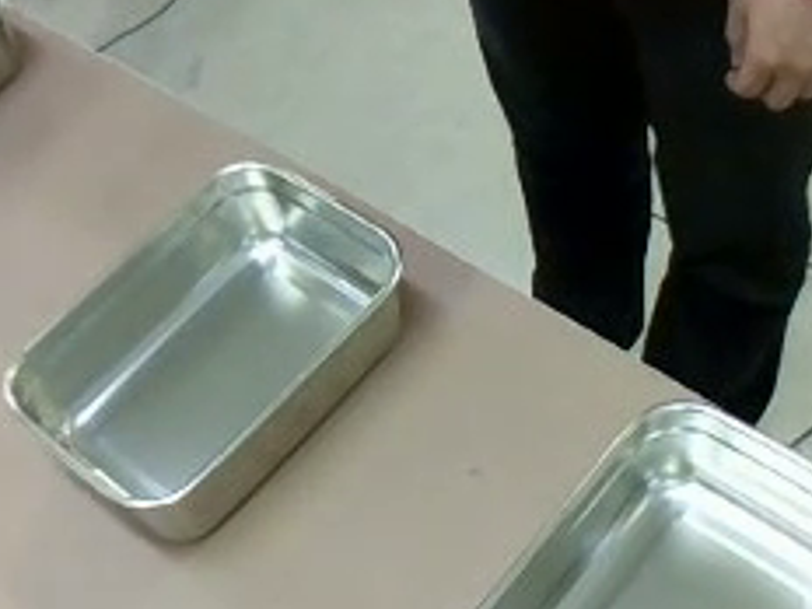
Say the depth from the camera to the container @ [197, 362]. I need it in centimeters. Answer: 65.1 centimeters
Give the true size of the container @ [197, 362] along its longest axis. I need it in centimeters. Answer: 19.1 centimeters
